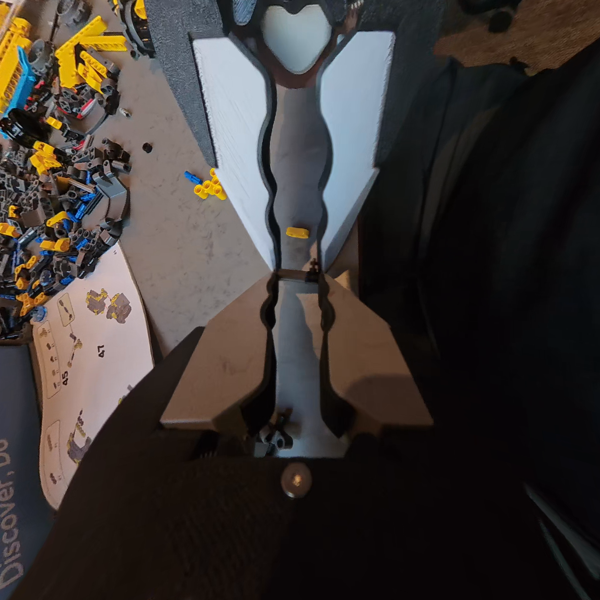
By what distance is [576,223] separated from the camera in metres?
0.105

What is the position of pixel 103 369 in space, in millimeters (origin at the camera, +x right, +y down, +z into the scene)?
(-154, 55, 200)

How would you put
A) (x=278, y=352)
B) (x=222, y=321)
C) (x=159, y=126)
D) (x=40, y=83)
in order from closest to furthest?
(x=222, y=321), (x=278, y=352), (x=159, y=126), (x=40, y=83)

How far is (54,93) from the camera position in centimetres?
28.8

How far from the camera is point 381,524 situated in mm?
44

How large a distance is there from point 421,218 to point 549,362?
0.154m

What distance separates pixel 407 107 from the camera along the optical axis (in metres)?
0.096

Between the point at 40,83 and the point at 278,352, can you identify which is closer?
the point at 278,352

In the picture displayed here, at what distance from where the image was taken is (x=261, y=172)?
11.4cm

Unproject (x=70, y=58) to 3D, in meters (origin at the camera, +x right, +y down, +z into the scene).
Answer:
(-0.248, -0.260, 0.277)

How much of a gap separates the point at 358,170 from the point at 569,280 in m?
0.099

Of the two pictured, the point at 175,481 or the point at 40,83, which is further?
the point at 40,83

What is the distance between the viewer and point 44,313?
239mm

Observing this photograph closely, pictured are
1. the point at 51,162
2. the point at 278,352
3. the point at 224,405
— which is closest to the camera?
the point at 224,405

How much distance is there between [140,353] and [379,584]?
19.9 centimetres

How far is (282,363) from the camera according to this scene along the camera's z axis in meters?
0.164

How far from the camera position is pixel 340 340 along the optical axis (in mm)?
89

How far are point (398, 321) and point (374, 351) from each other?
0.509 ft

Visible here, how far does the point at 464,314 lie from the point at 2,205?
1.482 feet

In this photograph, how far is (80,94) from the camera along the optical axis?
10.33 inches

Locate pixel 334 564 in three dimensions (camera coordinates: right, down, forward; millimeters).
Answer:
(6, 42, 40)

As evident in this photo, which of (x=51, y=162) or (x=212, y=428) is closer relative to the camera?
(x=212, y=428)

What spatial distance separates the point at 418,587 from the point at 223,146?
0.455 ft
